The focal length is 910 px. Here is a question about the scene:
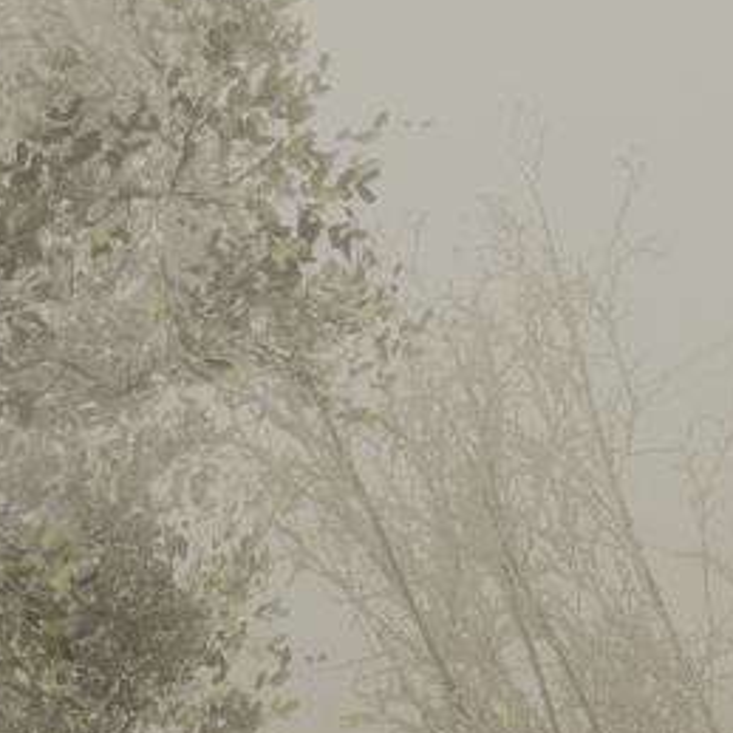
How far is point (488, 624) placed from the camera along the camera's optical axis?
11.9 m

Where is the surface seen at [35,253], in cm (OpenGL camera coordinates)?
(-213, 76, -552)

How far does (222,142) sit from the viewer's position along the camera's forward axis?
18.3 feet

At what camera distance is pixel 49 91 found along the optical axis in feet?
17.5

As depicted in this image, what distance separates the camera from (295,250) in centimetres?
534

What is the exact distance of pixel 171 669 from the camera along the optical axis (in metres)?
8.33

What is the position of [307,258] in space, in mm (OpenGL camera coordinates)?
(-421, 753, -5843)

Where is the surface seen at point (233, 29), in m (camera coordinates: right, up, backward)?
(-0.86, 2.16, -5.39)

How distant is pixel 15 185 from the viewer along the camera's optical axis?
5.26 metres

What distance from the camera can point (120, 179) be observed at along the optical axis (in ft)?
31.0

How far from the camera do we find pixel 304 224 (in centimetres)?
566
